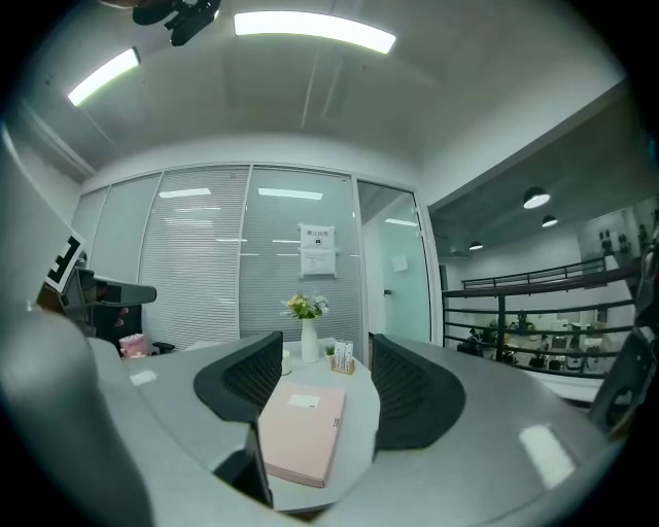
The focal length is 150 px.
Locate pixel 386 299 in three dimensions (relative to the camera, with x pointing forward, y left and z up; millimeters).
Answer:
(2342, -941, -642)

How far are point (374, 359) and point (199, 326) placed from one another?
59.02 inches

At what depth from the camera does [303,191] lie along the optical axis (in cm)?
142.7

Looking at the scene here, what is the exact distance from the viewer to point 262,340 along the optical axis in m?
0.080

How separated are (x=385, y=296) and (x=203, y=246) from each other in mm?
2465

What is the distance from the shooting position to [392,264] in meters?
2.193

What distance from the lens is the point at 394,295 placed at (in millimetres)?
2158

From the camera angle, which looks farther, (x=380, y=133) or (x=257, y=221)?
(x=380, y=133)

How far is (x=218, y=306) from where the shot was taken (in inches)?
42.44

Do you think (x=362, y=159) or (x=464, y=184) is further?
(x=362, y=159)

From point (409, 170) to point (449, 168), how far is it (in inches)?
22.60

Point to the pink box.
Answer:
(303, 433)

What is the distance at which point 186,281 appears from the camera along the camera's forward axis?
103.9 cm

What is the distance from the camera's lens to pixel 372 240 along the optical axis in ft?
7.129

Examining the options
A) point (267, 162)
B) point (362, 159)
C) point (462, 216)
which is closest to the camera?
point (267, 162)

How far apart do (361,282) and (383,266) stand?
1.141 m

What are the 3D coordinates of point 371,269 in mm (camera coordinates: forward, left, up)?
(2329, -670, -161)

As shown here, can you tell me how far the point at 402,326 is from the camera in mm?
1978
